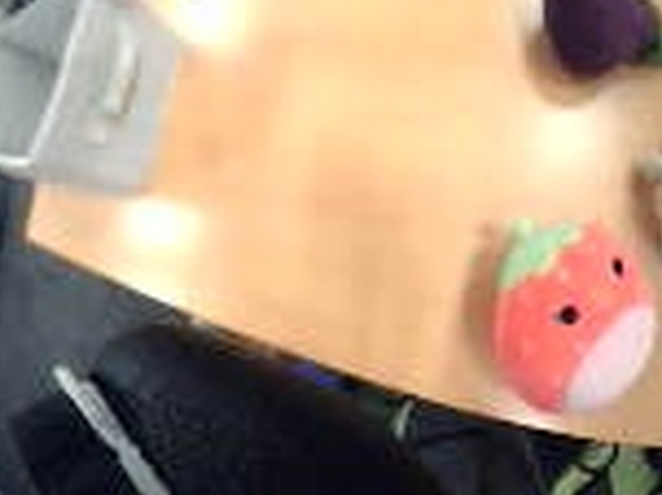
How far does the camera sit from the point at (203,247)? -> 34.4cm.
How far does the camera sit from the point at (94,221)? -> 37.5cm.
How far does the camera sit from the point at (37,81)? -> 36.3cm.
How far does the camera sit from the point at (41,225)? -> 40.0cm.
